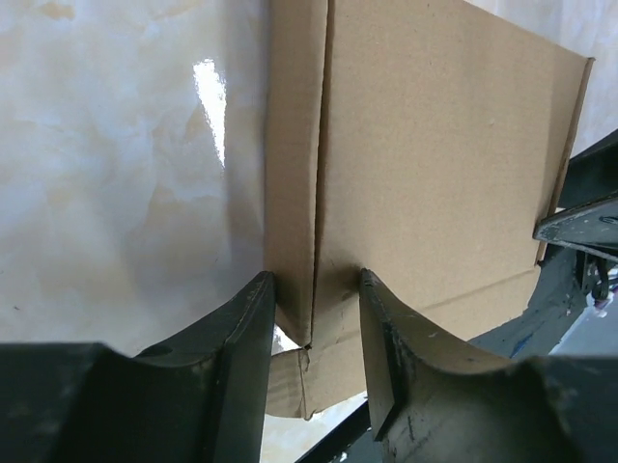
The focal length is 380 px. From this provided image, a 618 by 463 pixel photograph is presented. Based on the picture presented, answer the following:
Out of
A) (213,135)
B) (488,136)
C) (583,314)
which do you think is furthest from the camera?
(583,314)

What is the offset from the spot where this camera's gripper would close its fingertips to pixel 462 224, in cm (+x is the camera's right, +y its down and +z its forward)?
(7.2, -2.3, 3.6)

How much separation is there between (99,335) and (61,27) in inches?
3.63

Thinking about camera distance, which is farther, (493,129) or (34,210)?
(493,129)

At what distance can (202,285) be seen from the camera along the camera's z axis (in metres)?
0.142

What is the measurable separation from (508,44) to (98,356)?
0.202 m

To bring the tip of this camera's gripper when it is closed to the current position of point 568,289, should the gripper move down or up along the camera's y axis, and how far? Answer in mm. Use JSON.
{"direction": "down", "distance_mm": 40}

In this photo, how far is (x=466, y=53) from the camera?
157 millimetres

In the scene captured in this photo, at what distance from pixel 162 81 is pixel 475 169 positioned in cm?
14.1

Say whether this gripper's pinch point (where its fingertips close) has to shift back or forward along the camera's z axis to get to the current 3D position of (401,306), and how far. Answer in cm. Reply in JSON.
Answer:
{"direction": "back", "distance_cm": 4.4}

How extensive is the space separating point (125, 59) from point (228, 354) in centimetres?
9.2

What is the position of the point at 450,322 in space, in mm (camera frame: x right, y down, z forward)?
(73, 49, 202)

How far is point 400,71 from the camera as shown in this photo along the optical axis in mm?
138

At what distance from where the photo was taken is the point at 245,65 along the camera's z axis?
0.132 meters

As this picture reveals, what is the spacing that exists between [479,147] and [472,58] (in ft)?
0.131

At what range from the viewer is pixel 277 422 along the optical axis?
0.606 ft

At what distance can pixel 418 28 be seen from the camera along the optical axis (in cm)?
13.9

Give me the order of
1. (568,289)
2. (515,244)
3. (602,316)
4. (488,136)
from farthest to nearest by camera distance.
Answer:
(602,316) → (568,289) → (515,244) → (488,136)

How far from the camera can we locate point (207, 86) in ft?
0.412

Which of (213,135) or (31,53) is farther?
(213,135)

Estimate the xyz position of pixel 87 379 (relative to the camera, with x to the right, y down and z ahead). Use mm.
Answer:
(-20, 13, 33)

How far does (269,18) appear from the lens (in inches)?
5.22

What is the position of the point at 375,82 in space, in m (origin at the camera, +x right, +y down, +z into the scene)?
(0.021, -0.053, 0.132)

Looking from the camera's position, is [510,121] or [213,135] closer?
[213,135]

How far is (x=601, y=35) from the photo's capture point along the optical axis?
11.69 inches

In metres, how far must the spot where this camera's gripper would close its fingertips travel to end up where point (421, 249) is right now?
0.053

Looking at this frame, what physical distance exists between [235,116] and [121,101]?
0.122 ft
